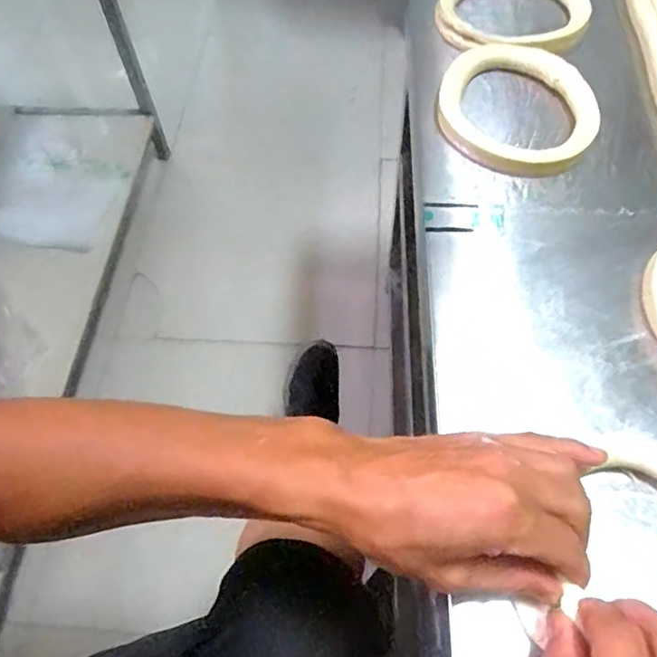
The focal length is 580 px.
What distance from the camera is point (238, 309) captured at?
5.208 ft

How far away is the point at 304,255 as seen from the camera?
1.60 m

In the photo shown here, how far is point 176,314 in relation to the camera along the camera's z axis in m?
1.54

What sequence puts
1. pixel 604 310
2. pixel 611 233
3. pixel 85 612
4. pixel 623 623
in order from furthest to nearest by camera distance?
pixel 85 612
pixel 611 233
pixel 604 310
pixel 623 623

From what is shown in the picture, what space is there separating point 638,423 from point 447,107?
32.3cm

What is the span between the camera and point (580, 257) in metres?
0.44

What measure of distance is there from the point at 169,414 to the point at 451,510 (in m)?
0.16

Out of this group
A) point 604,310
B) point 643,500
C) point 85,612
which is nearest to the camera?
point 643,500

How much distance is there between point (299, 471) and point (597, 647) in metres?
0.16

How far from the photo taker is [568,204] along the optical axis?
474 mm

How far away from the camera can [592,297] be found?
0.42 metres

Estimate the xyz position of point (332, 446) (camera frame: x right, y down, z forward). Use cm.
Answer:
(0.2, 6.3, 30.8)

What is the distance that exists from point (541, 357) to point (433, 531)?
17.6 centimetres

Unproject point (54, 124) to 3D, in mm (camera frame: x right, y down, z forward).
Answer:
(-748, -558, 1564)

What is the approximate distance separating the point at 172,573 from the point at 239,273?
0.81m

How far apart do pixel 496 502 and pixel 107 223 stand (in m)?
1.25

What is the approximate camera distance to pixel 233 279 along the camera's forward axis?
5.271 ft

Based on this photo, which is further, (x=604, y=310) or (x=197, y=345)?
(x=197, y=345)

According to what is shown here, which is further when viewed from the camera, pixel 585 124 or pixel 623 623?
pixel 585 124

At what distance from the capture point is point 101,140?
157.8cm

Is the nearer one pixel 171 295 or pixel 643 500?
pixel 643 500

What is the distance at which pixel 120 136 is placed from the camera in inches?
61.45

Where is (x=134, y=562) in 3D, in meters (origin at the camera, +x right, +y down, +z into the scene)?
(-0.363, 0.437, 1.076)
